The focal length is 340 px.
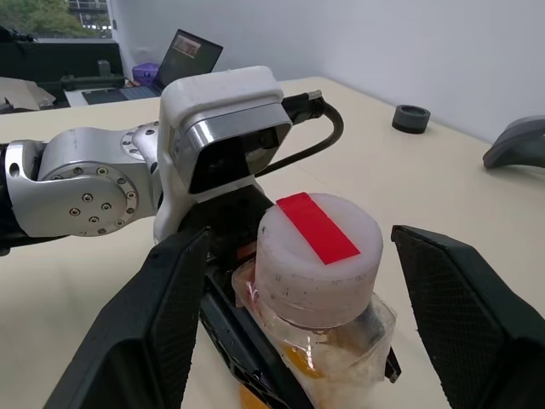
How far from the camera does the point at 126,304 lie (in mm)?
64

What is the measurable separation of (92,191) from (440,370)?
7.92 inches

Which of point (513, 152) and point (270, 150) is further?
point (513, 152)

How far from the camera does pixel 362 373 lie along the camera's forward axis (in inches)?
4.45

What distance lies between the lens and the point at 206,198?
6.64 inches

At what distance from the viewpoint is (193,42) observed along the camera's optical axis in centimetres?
105.7

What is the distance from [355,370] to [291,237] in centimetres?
4.9

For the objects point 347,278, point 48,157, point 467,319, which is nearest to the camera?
point 467,319

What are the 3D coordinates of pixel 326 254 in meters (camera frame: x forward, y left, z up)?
(0.105, -0.018, -0.015)

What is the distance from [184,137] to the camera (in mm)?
131

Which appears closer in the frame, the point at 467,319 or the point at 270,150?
the point at 467,319

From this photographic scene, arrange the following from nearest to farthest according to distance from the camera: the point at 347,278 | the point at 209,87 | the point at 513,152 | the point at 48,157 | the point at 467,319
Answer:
the point at 467,319 → the point at 347,278 → the point at 209,87 → the point at 48,157 → the point at 513,152

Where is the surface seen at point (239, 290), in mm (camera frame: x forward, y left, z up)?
(135, 12, -34)

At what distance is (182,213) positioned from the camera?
0.575 ft

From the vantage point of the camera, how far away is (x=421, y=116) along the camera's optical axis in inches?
24.27

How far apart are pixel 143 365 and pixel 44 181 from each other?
181mm

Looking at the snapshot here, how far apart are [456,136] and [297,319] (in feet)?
2.156

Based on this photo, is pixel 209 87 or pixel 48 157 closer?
pixel 209 87

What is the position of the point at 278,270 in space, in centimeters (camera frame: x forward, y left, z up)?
(10.3, -0.3, -2.0)

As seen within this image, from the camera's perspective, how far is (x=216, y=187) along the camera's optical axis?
6.35 inches

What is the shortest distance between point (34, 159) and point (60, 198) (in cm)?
3.4

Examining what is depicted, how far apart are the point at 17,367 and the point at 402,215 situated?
1.285 feet

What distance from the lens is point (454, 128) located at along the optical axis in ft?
2.201
